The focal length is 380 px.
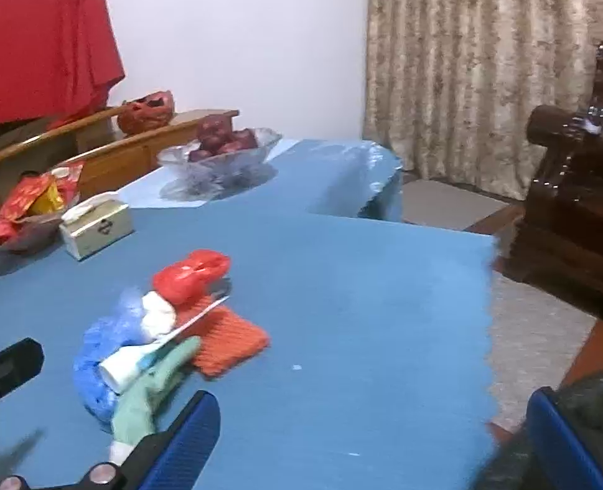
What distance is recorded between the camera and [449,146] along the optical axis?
7.064ft

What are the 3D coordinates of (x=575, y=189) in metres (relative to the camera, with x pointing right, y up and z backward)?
(0.906, 0.213, -1.042)

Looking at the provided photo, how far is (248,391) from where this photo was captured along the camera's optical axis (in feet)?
0.948

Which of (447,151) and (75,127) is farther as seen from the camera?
(447,151)

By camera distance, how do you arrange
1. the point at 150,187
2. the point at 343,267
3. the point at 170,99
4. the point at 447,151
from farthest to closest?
the point at 447,151
the point at 170,99
the point at 150,187
the point at 343,267

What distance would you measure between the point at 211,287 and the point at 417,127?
7.150ft

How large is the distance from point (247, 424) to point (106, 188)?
1.295 metres

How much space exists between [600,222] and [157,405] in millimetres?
1199

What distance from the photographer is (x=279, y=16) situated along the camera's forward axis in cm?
192.6

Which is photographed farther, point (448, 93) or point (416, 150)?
point (416, 150)

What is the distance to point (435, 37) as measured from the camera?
1.951 metres

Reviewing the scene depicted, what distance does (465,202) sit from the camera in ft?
6.342

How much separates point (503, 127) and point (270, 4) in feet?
4.873

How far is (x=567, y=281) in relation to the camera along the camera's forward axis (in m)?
1.161

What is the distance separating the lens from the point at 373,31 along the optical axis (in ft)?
7.543

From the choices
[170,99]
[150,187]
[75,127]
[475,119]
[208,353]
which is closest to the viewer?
[208,353]

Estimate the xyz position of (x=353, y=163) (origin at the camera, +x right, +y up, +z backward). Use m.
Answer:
(0.120, 0.195, -0.895)

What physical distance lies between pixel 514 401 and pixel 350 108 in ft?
7.154

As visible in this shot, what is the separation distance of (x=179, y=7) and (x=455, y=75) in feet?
5.123

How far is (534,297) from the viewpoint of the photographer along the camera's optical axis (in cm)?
110.5

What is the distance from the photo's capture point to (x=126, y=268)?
0.513m

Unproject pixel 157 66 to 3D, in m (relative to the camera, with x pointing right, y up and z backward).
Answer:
(-0.723, 0.856, -1.619)

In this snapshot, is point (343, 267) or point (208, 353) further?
point (343, 267)
